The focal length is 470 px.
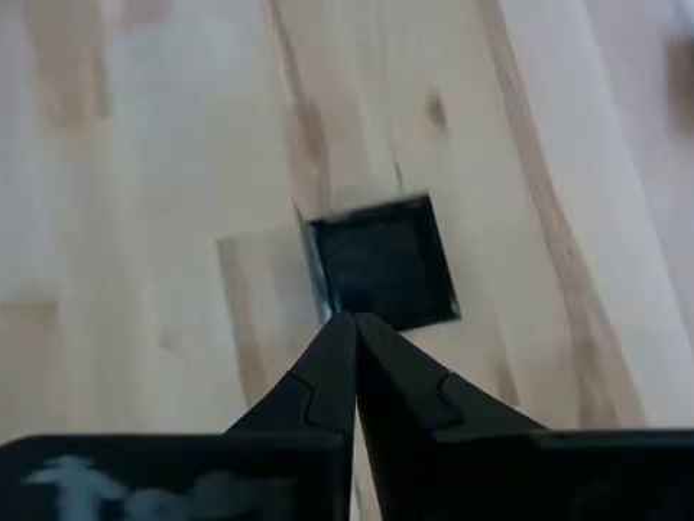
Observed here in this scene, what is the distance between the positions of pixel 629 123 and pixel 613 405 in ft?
0.474

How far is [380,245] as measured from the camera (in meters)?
0.232

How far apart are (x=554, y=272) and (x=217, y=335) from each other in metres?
0.173

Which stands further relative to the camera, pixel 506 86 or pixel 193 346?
pixel 506 86

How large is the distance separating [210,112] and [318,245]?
0.316ft

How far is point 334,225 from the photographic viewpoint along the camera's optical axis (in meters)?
0.233

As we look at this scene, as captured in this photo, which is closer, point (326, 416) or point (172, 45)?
point (326, 416)

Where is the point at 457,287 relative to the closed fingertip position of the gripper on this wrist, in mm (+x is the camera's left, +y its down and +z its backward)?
(-51, -5, -130)

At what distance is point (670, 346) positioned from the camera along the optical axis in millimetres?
238

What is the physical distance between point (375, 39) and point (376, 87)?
0.092 feet

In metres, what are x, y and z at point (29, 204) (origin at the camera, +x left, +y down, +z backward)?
(0.172, -0.030, -0.242)

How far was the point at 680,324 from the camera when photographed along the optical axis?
239 millimetres

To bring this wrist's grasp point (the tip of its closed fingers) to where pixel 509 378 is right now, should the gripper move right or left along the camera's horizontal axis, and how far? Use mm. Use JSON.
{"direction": "right", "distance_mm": 75}

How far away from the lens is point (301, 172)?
0.247 meters

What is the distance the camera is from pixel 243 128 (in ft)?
0.818

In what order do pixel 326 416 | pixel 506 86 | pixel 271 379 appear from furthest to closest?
1. pixel 506 86
2. pixel 271 379
3. pixel 326 416

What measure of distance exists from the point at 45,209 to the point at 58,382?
0.092 m

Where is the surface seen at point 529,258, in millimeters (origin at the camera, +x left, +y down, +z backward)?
(-92, -1, -242)

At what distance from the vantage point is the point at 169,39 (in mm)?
255

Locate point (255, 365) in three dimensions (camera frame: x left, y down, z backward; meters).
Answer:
(0.046, 0.052, -0.233)

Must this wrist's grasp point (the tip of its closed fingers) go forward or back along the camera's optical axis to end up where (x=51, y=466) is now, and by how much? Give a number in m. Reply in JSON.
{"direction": "back", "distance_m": 0.076}

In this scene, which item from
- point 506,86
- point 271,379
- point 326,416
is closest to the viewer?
point 326,416

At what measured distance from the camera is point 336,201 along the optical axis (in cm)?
24.5

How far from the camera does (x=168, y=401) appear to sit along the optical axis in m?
0.230

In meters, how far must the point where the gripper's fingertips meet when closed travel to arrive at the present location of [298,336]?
0.131

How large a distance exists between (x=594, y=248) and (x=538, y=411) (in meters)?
0.087

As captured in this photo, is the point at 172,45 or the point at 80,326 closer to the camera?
the point at 80,326
